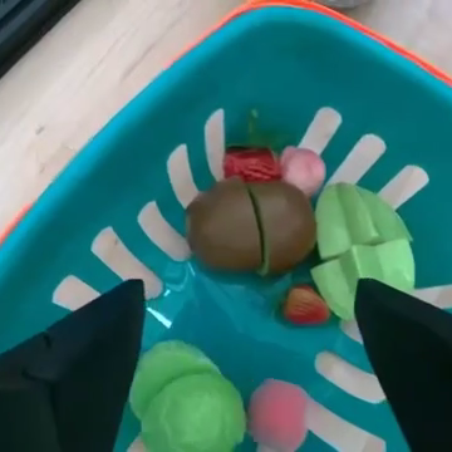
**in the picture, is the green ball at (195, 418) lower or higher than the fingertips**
The green ball at (195, 418) is lower in the picture.

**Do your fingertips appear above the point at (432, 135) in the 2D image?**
No.

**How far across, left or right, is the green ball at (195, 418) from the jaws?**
Taken left-right from the claw, the green ball at (195, 418) is located 0.019 metres left.

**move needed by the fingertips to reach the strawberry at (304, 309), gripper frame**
In the tool frame, the strawberry at (304, 309) is offset from the fingertips by 0.034 metres right, 0.054 metres down and 0.085 metres forward.

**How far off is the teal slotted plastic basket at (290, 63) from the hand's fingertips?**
The teal slotted plastic basket sits 0.125 metres from the gripper's fingertips.

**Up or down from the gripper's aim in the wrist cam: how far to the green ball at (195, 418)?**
The vertical component of the green ball at (195, 418)'s offset from the gripper axis, in the wrist image, is 0.078 metres down.

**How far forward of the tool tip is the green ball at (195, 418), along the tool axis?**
For the fingertips to be even with the green ball at (195, 418), the arm must advance 0.038 metres.

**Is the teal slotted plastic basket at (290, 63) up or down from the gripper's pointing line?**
For pointing at the teal slotted plastic basket at (290, 63), the required vertical shift in the gripper's own frame is up.

